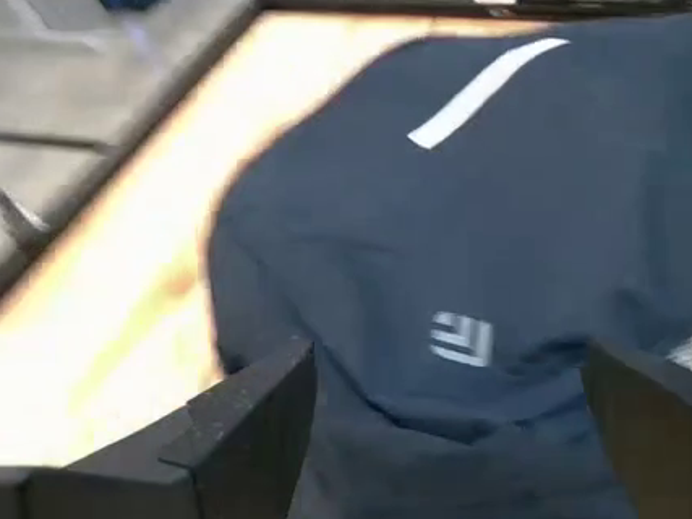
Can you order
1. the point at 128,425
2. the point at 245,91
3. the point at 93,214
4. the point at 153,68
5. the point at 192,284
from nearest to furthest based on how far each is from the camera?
the point at 128,425 → the point at 192,284 → the point at 93,214 → the point at 245,91 → the point at 153,68

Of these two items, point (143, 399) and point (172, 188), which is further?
point (172, 188)

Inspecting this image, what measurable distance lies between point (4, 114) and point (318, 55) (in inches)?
103.03

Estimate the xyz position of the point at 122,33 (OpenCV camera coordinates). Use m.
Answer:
(-1.232, -1.257, 3.105)

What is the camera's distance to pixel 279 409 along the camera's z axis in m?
0.083

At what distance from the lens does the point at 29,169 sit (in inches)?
92.00

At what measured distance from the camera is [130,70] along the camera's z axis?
2790mm

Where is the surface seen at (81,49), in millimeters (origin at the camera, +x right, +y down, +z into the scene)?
(-1418, -1136, 3047)

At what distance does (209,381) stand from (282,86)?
362 millimetres

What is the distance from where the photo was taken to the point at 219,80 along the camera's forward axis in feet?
2.057

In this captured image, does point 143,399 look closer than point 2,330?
Yes

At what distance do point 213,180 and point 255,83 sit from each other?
0.167 m

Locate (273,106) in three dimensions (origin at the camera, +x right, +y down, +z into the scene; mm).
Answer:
(-75, -162, 573)

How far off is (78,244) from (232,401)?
450 millimetres

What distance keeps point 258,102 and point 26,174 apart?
2.116 m

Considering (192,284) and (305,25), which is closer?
(192,284)

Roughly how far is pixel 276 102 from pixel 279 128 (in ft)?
0.157

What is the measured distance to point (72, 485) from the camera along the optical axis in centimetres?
4.1

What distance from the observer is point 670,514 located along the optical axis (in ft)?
0.236

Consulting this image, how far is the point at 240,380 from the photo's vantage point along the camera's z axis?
0.083 meters

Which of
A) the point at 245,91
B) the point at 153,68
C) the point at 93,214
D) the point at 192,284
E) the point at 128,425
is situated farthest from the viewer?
the point at 153,68

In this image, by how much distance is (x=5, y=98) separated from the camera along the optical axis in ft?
9.166

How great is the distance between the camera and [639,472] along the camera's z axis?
0.261 ft
